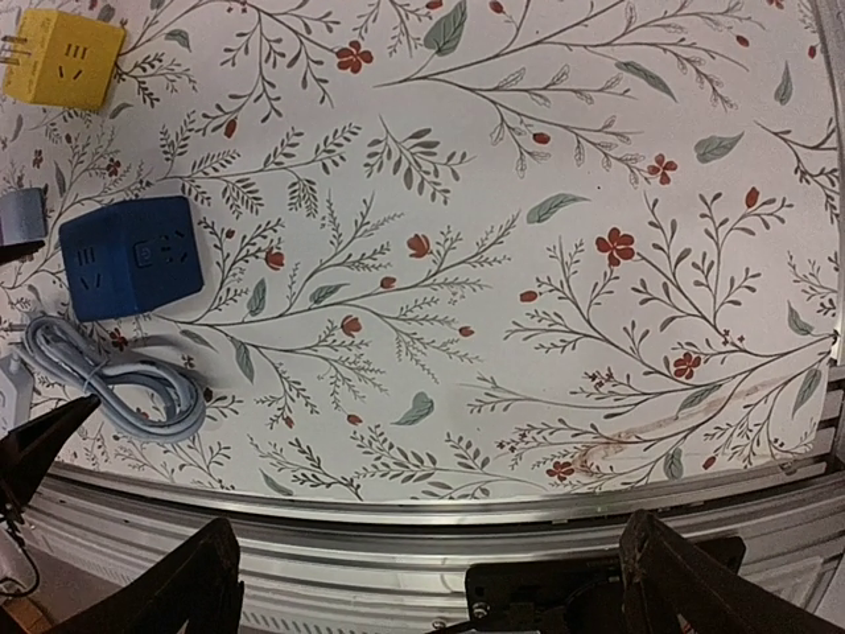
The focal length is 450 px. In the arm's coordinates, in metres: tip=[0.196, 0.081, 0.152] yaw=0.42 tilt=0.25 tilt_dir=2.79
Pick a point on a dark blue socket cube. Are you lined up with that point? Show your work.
Dark blue socket cube: pixel (130, 256)
Where the gripper would land: (478, 345)
Gap right in the picture ≈ -0.166 m
Gap up in the picture ≈ 0.057 m
Picture right, in the arm's axes = (cos(yaw), sin(yaw)) = (cos(0.42), sin(0.42)) = (0.913, 0.408)
Picture up, in the arm's axes = (-sin(yaw), cos(yaw)) = (-0.408, 0.913)
Move = gap right * picture right + gap up * picture up = -0.166 * (0.913, 0.408) + 0.057 * (-0.408, 0.913) = (-0.175, -0.016) m
Goal = tip + move = (0.196, 0.081) + (-0.175, -0.016) = (0.021, 0.065) m
Distance to move = sqrt((-0.175)^2 + (-0.016)^2) = 0.176 m
Lined up (within 0.02 m)? 0.176 >= 0.02, so no
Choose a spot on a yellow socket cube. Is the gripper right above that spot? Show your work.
Yellow socket cube: pixel (66, 69)
Where the gripper would land: (478, 345)
Gap right in the picture ≈ -0.240 m
Gap up in the picture ≈ 0.177 m
Picture right, in the arm's axes = (cos(yaw), sin(yaw)) = (cos(0.42), sin(0.42)) = (0.913, 0.408)
Picture up, in the arm's axes = (-sin(yaw), cos(yaw)) = (-0.408, 0.913)
Move = gap right * picture right + gap up * picture up = -0.240 * (0.913, 0.408) + 0.177 * (-0.408, 0.913) = (-0.291, 0.064) m
Goal = tip + move = (0.196, 0.081) + (-0.291, 0.064) = (-0.095, 0.145) m
Distance to move = sqrt((-0.291)^2 + 0.064^2) = 0.298 m
Lined up (within 0.02 m)? 0.298 >= 0.02, so no
